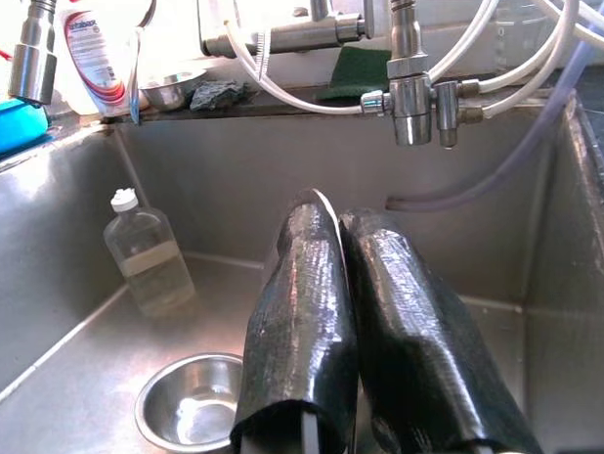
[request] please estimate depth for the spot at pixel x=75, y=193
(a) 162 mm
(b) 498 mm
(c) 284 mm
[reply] (b) 498 mm
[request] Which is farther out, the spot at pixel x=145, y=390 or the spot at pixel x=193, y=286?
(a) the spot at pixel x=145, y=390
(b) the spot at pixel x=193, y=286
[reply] (b) the spot at pixel x=193, y=286
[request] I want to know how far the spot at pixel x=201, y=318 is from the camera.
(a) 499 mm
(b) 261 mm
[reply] (a) 499 mm
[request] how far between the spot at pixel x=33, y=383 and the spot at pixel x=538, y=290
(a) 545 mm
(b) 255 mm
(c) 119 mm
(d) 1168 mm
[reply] (a) 545 mm
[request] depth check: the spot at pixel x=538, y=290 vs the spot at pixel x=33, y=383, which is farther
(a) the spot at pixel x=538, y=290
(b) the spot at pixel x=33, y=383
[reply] (b) the spot at pixel x=33, y=383
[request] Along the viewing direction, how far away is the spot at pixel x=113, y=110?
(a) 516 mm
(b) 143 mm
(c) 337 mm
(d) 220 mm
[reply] (a) 516 mm
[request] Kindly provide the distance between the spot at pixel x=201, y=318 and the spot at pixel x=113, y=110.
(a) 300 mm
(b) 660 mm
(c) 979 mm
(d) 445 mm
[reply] (a) 300 mm
